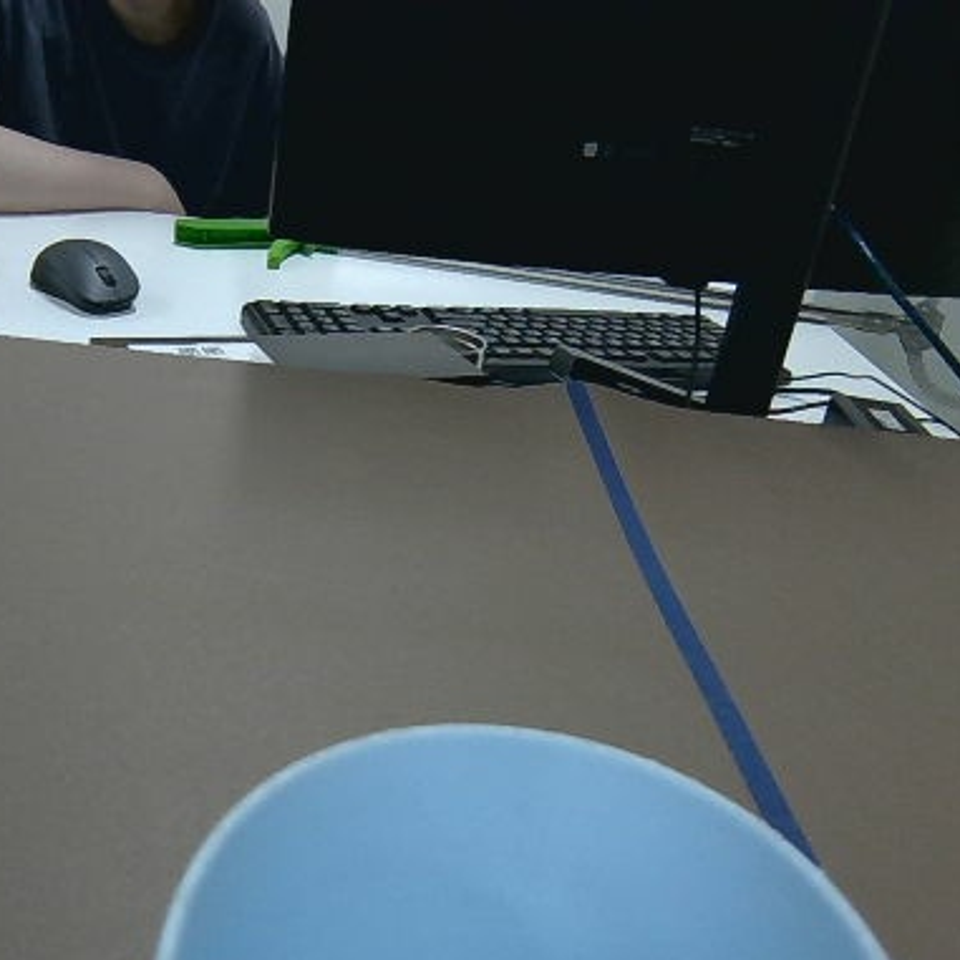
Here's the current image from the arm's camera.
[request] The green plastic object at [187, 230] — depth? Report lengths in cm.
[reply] 106 cm.
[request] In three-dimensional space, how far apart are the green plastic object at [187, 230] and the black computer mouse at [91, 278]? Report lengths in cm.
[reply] 21 cm.
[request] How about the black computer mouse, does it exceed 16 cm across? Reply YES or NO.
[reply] NO.
